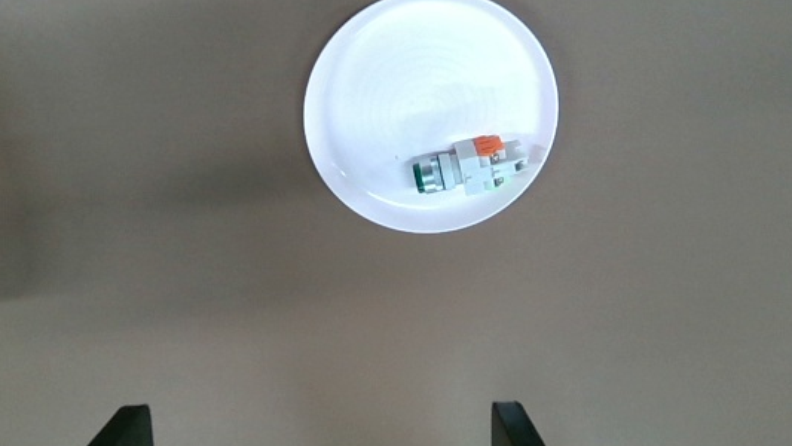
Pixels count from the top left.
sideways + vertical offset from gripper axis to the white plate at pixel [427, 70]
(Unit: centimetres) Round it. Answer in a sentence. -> The alignment correction needed for the white plate at pixel [427, 70] in the end effector's frame is 6 cm right and 12 cm up.
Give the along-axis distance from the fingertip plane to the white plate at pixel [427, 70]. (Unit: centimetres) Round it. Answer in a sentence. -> Depth-wise, along the approach, the white plate at pixel [427, 70] lies in front of the fingers by 26 cm.
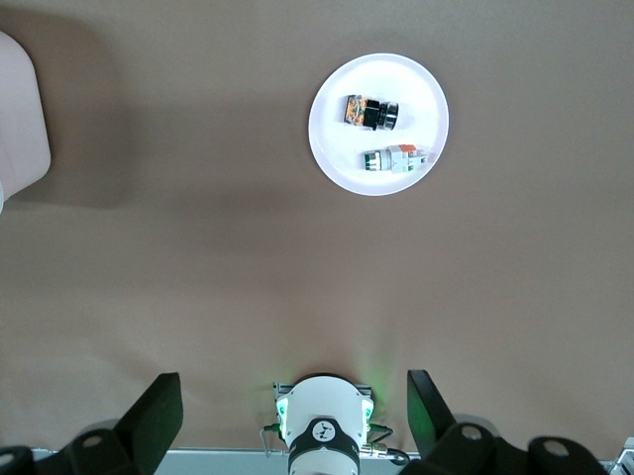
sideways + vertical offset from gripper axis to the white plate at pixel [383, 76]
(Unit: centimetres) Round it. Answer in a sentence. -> The alignment correction needed for the white plate in the end effector's frame is 10 cm right and 23 cm up.
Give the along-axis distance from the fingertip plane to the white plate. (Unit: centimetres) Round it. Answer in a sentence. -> Depth-wise, along the approach, the white plate lies in front of the fingers by 35 cm.
